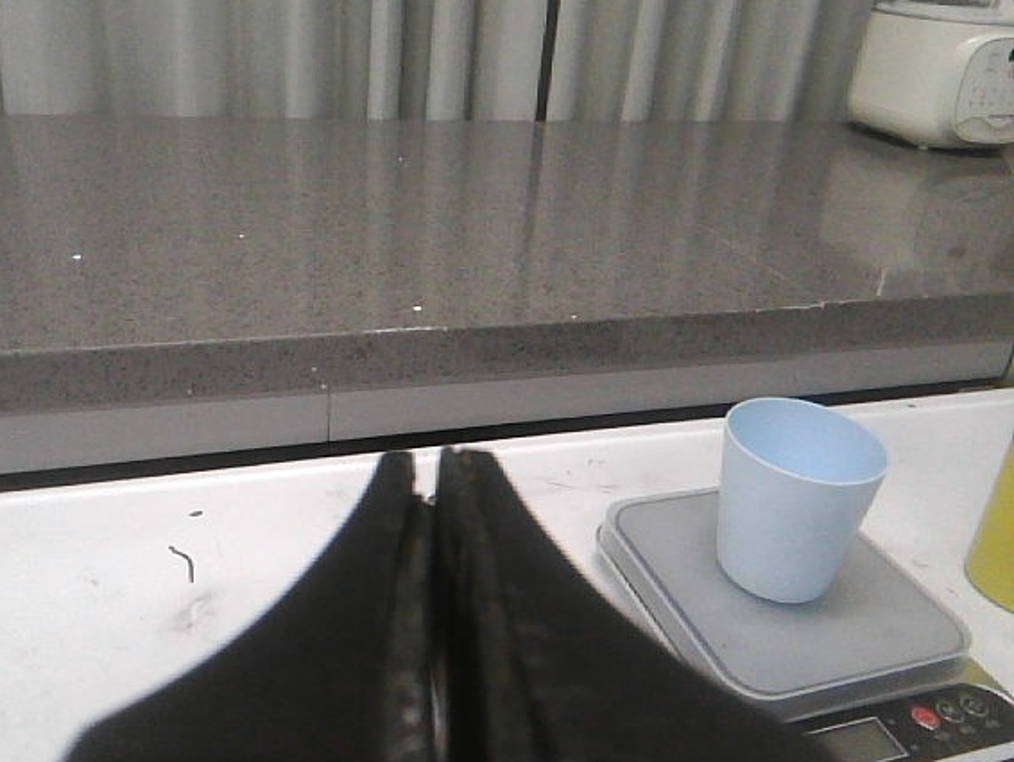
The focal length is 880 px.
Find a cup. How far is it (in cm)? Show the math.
Position in the image: (776, 524)
Endpoints: (738, 584), (823, 408)
Apparent size = sqrt((823 - 738)^2 + (584 - 408)^2) = 195 px
Actual size ≈ 10.1 cm
Distance = focal length * actual size / apparent size = 880 * 10.1 / 195 = 45.6 cm
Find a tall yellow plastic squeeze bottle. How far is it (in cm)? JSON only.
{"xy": [980, 560], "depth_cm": 52.3}
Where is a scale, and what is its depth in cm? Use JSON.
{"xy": [864, 666], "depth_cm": 41.5}
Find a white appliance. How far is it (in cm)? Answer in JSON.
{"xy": [932, 83], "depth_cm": 112.5}
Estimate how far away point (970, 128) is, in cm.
112.9
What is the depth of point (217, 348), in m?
0.551
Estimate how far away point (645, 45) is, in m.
1.218
